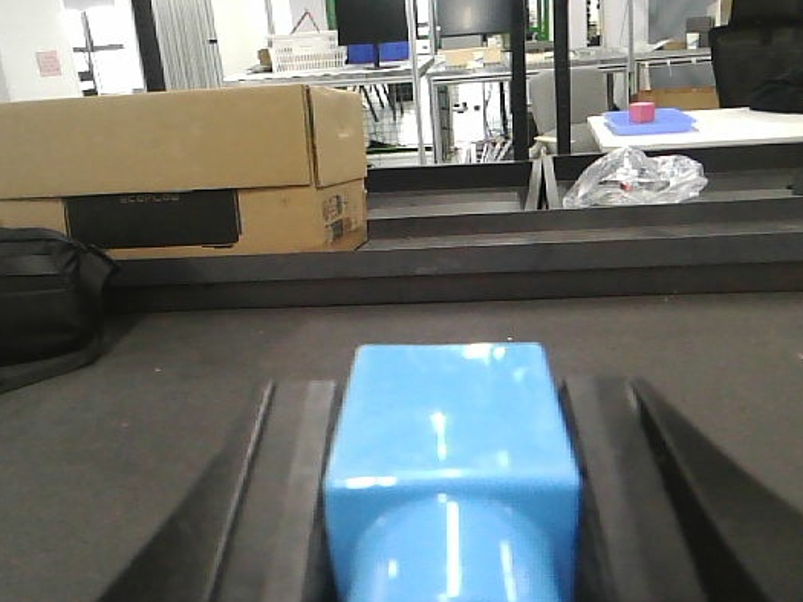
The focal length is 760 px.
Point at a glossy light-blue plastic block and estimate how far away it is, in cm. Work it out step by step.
Location: (450, 445)
Edge pixels: (325, 481), (581, 481)
Apparent size = 581 - 325 = 256 px
Actual size ≈ 2.8 cm
Depth = focal length * actual size / apparent size = 760 * 2.8 / 256 = 8.3 cm
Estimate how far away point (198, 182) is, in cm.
98.7
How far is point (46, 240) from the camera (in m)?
0.91
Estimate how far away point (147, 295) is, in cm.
102.0
